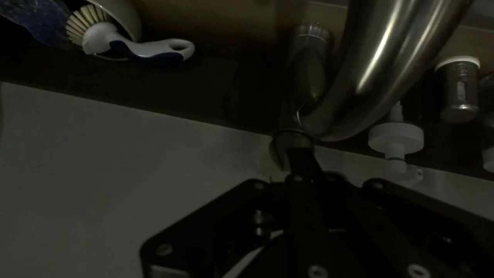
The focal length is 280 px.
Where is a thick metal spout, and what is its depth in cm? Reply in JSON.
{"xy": [398, 30], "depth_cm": 11.7}
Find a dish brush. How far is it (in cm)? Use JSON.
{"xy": [91, 29], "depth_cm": 35.2}
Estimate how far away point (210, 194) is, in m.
0.404
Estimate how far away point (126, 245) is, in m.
0.385
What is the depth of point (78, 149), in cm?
42.0
